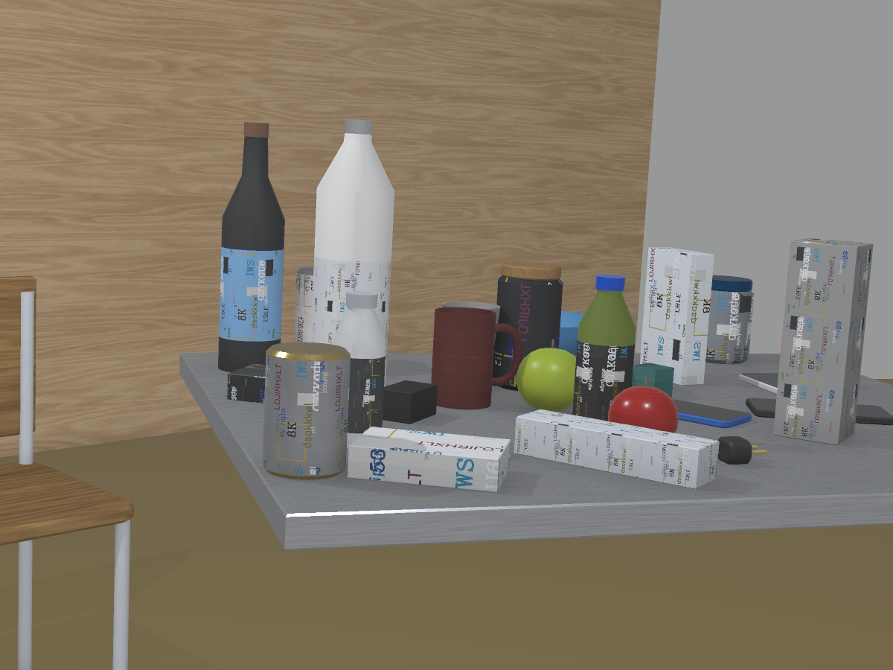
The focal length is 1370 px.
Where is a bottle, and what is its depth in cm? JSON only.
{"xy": [251, 261], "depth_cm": 163.6}
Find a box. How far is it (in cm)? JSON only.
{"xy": [677, 312], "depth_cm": 173.3}
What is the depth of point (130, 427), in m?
5.03
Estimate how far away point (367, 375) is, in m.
1.30
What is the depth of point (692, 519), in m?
1.19
